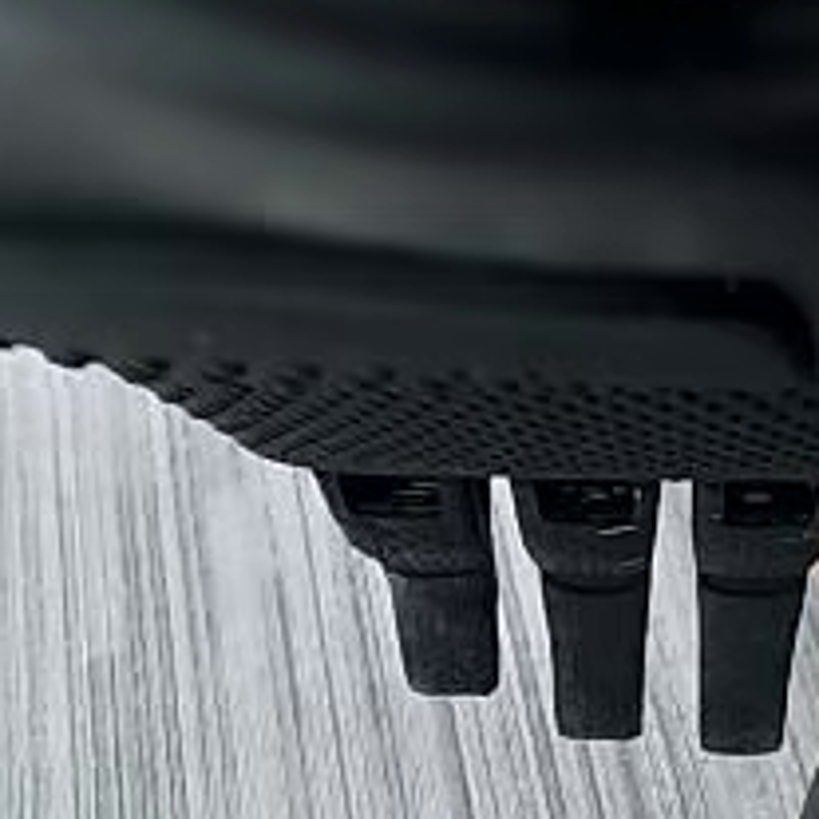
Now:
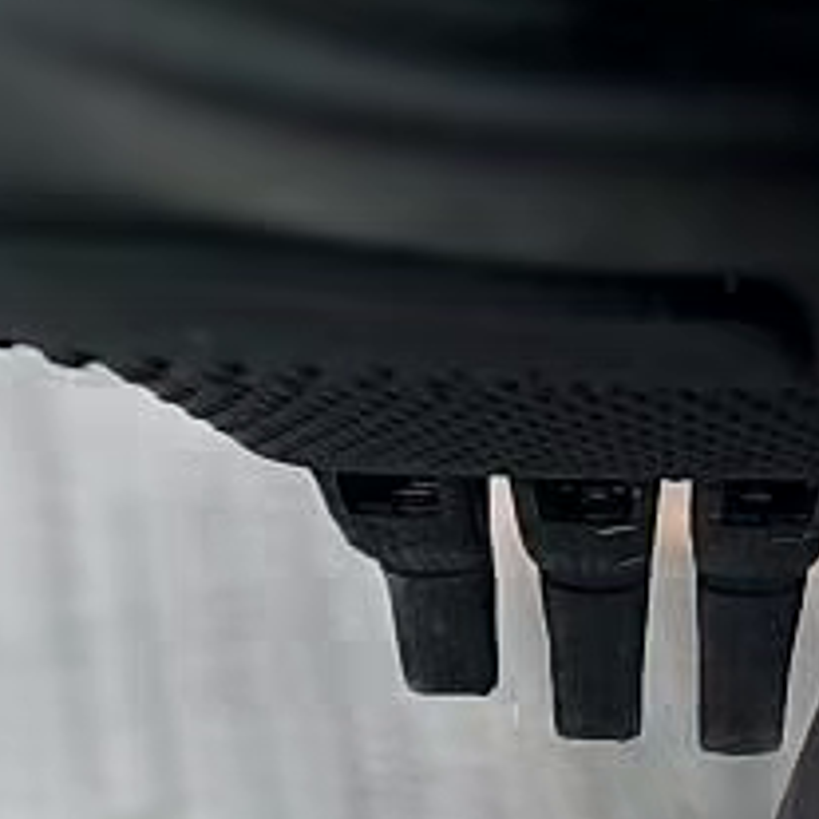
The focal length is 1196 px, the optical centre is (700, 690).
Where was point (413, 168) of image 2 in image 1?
on the gripper
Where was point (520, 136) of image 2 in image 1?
on the gripper
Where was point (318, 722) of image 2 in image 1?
[607, 779]
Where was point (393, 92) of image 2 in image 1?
on the gripper
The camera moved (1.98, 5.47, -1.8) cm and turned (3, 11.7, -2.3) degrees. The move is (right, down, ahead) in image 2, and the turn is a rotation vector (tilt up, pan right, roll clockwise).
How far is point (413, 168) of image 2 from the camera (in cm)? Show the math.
In image 1: it moves with the camera, so can't triangulate
Estimated depth ≈ 5.2 cm
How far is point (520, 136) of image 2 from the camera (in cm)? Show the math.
In image 1: it moves with the camera, so can't triangulate
Estimated depth ≈ 5.0 cm
